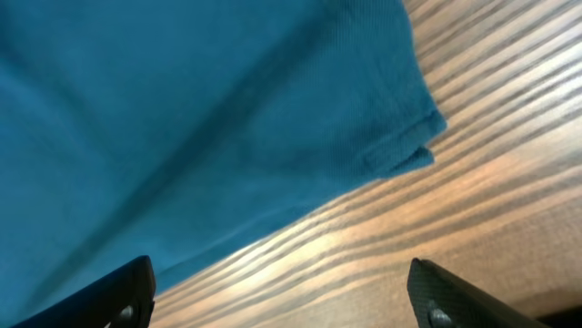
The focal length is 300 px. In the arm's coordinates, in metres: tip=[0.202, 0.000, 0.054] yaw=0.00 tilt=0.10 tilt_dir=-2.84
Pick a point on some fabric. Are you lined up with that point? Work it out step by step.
Fabric: pixel (203, 113)
Going straight down, the gripper lands at: (301, 171)
Gap right in the image ≈ -0.051 m
Gap up in the image ≈ 0.029 m
Image right, in the arm's axes = (cos(yaw), sin(yaw)) = (cos(0.00), sin(0.00)) = (1.000, 0.000)
Image up, in the arm's axes = (-sin(yaw), cos(yaw)) = (0.000, 1.000)
Move = gap right × image right + gap up × image up = -0.051 × (1.000, 0.000) + 0.029 × (0.000, 1.000) = (-0.051, 0.029) m
Target = tip + move = (0.202, 0.000) + (-0.051, 0.029) = (0.151, 0.029) m
Distance to move = √((-0.051)² + 0.029²) = 0.059 m
Lined up (within 0.02 m)? 0.059 ≥ 0.02, so no
